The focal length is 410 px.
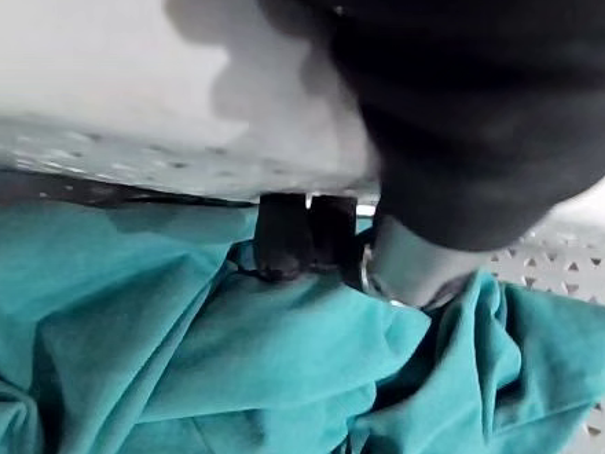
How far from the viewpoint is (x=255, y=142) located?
68mm

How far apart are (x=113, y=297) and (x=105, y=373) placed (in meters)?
0.021

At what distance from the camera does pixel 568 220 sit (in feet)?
0.477

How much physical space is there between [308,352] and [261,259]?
0.112ft

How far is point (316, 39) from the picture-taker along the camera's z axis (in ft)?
0.204

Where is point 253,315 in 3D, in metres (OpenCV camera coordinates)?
(-0.015, 0.026, 0.122)

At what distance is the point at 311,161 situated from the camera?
0.241 ft

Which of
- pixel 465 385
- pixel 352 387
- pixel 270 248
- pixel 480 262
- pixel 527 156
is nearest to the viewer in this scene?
pixel 527 156

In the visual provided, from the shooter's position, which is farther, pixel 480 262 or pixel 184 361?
pixel 184 361

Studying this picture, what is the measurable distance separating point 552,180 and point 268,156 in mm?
43

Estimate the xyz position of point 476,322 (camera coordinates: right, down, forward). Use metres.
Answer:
(0.068, 0.038, 0.176)

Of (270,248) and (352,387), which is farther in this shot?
(352,387)

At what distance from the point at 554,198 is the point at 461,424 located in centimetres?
11.8

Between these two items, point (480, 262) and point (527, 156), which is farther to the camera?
point (480, 262)

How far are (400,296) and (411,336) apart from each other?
51mm

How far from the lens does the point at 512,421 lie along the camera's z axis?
0.170 meters

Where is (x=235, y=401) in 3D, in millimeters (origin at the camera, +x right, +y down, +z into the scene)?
(-19, 49, 119)

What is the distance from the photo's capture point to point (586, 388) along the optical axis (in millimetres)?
169

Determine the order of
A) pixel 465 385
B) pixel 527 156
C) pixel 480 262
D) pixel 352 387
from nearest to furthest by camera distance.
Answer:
pixel 527 156 < pixel 480 262 < pixel 352 387 < pixel 465 385

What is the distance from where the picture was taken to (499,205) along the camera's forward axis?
0.069 m

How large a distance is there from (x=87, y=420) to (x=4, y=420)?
2.5 cm

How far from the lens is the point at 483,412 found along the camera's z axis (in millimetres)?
164

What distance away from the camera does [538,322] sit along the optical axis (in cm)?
17.8
